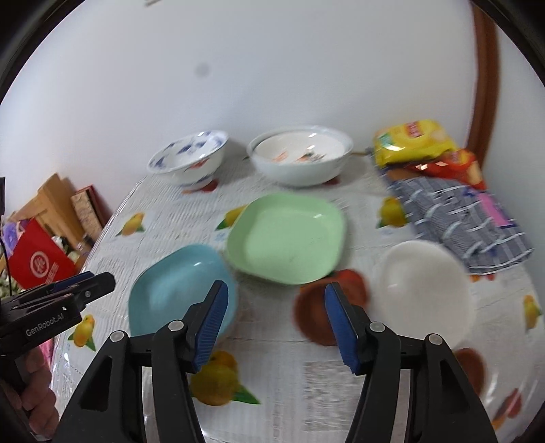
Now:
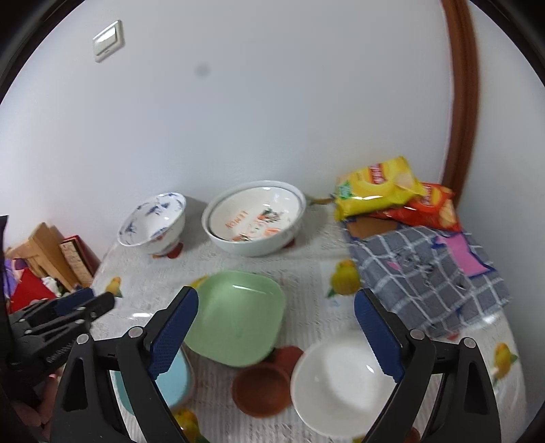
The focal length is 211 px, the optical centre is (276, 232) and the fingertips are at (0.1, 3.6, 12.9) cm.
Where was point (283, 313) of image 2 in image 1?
[341, 235]
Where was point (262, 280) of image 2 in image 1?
[315, 203]
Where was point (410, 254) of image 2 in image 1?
[449, 196]
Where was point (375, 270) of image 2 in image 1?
[423, 200]
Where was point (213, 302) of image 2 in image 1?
[258, 227]
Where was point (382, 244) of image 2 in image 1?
[423, 185]
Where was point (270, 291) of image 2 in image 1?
[325, 213]
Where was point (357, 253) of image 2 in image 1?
[402, 190]
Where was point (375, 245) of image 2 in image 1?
[418, 184]
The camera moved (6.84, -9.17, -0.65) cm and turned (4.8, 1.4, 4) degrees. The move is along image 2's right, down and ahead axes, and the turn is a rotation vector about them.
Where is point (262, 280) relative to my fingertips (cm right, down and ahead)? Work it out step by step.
Match in image 1: (315, 203)
Lens distortion: small
Without the rotation = (315, 203) rotated by (-4.8, -1.4, -4) degrees = (308, 218)
Parallax in y = 218 - 280 = -62 px
Pixels from centre = 218 - 232 = -14 px
Depth = (focal length * move down - pixels from centre * move ahead) / parallax = (211 * (-9.17) - (-14) * (-0.65)) / (-62) = (-1934.87 - 9.1) / (-62) = -1943.97 / (-62) = 31.4 cm
Right of the camera = (x - centre x) * depth / focal length = (262 - 276) * 31.4 / 211 = -2.1 cm
Down from the camera = (y - centre y) * depth / focal length = (280 - 232) * 31.4 / 211 = 7.1 cm
From the fingertips = (right, down, depth) - fingertips = (-2.1, 7.1, 31.4) - (0.1, 3.6, 12.9) = (-2.2, 3.5, 18.5) cm
If I closed now, would that point be between the fingertips? no
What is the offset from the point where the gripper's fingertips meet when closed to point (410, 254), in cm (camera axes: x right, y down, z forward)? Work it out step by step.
Match in image 1: (449, 196)
Lens distortion: too large to triangulate
Depth by eye: about 27.9 cm
Right of the camera: about 20.8 cm
Down from the camera: about 3.4 cm
From the fingertips = (right, down, depth) - fingertips = (20.8, 3.4, 27.9) - (0.1, 3.6, 12.9) = (20.7, -0.2, 15.0) cm
If I closed now, would that point be between the fingertips? no
